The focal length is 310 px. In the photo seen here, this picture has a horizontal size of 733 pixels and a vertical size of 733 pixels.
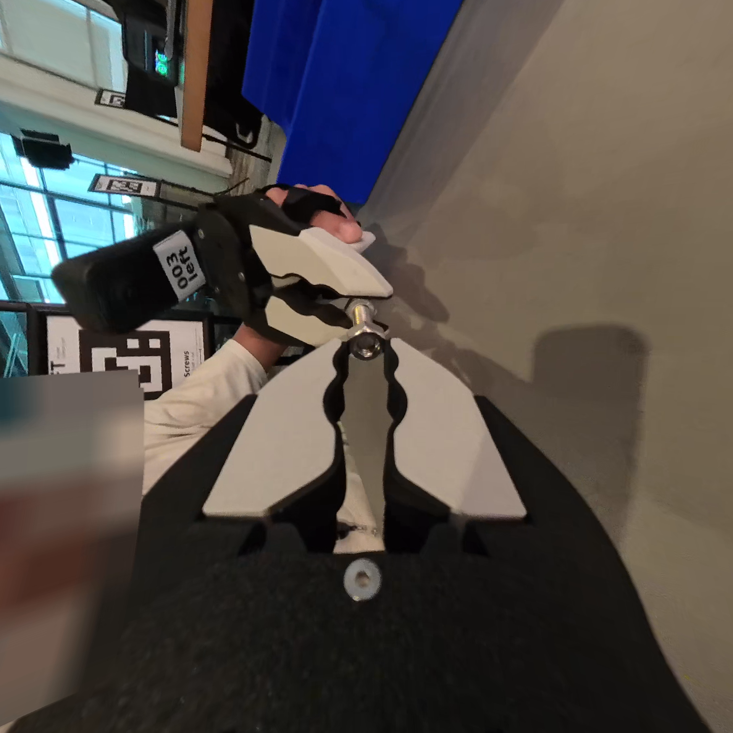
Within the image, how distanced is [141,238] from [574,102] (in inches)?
10.31

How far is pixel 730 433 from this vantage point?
0.414ft

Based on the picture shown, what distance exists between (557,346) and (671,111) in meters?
0.12

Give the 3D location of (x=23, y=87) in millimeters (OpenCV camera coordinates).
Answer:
(-3543, -2888, 3180)

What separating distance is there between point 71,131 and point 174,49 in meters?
4.65

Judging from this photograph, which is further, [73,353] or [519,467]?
[73,353]

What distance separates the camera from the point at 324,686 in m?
0.04

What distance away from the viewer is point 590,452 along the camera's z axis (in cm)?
16.7

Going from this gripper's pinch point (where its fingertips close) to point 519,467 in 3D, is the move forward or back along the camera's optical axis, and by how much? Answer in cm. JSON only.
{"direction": "back", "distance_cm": 7.1}

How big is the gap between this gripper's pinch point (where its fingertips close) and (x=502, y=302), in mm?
118

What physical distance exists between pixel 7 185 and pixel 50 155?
1.80 metres

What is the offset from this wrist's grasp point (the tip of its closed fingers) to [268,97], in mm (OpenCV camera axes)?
(-121, -324, 239)

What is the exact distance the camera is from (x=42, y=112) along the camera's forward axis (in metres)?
3.21

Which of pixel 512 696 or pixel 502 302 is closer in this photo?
pixel 512 696

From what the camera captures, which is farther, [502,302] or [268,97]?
[268,97]

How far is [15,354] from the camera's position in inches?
157.38

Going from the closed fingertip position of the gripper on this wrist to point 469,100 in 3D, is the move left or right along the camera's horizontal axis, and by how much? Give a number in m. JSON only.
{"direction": "right", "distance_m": 0.077}

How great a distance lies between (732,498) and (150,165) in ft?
17.77

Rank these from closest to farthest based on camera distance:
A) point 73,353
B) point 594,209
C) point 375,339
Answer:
1. point 375,339
2. point 594,209
3. point 73,353

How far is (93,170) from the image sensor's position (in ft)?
12.44

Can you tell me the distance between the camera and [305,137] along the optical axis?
257 millimetres

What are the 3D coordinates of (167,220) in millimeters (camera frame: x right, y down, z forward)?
(-2523, -1842, 3890)

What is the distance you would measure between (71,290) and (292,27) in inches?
15.47

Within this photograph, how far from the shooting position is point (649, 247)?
0.481ft

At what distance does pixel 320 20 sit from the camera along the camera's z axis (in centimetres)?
20.3

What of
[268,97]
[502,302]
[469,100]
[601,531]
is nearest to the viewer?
[601,531]

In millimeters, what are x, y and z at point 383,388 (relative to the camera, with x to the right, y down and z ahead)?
(17, 23, 318)
